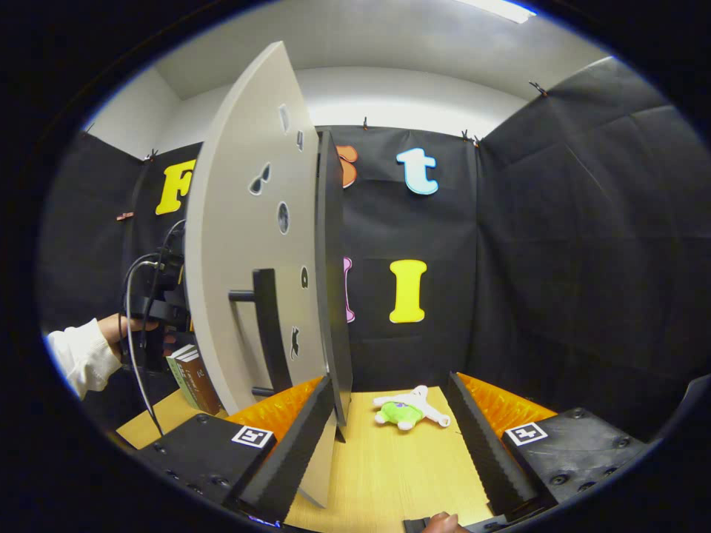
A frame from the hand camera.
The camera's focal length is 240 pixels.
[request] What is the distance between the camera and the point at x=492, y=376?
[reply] 35.8cm.
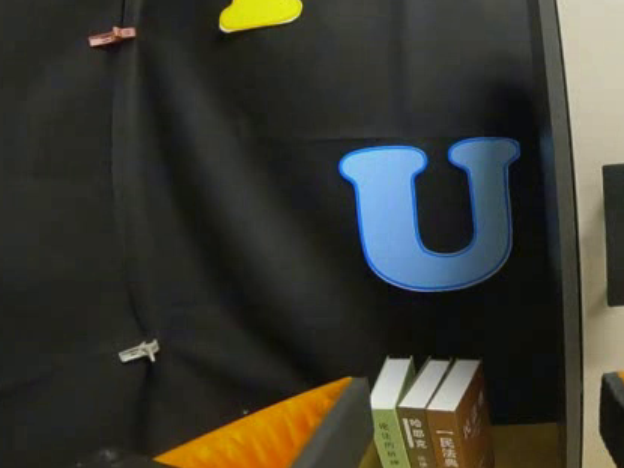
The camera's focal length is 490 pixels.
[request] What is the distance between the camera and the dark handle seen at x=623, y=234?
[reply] 35.0cm.
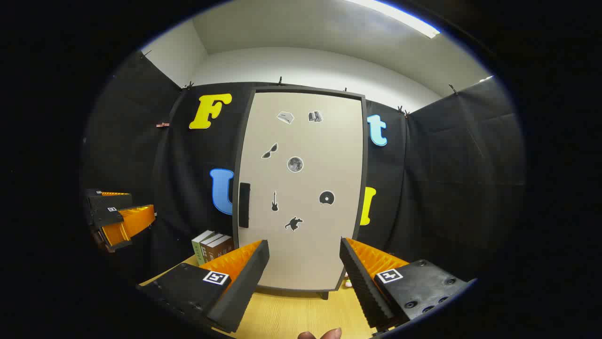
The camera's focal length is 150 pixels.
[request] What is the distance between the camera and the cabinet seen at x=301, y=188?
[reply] 41.0cm.
